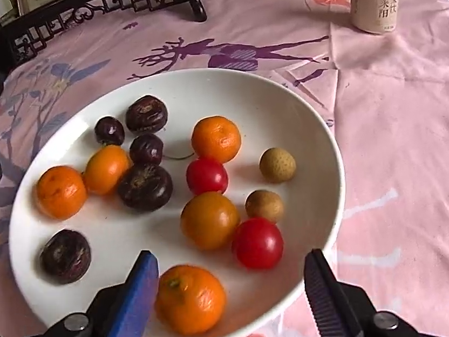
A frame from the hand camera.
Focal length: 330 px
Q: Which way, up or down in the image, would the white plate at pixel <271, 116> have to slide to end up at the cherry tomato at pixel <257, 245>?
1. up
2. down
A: 2
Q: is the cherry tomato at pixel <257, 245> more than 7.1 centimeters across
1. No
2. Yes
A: 1
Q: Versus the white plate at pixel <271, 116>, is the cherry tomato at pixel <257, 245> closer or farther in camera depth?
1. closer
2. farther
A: 1
